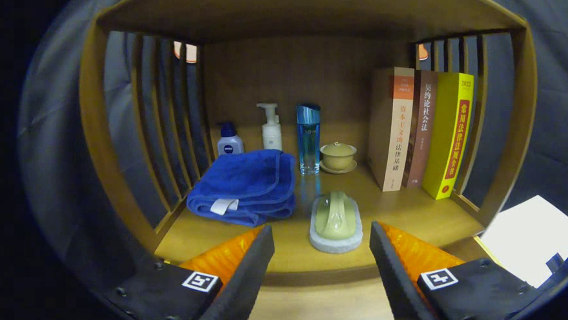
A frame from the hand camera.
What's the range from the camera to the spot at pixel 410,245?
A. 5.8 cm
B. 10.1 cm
B
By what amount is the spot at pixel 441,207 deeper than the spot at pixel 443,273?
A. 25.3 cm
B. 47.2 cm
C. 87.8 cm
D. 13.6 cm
A
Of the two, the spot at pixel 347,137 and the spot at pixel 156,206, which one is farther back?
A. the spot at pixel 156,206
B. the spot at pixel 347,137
B
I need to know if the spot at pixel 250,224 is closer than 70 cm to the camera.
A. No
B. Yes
B
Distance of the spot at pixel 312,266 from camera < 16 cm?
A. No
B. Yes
A
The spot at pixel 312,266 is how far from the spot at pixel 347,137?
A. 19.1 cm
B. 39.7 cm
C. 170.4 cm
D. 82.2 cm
B
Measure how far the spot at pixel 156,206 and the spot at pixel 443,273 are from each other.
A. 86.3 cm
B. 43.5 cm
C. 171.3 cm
B
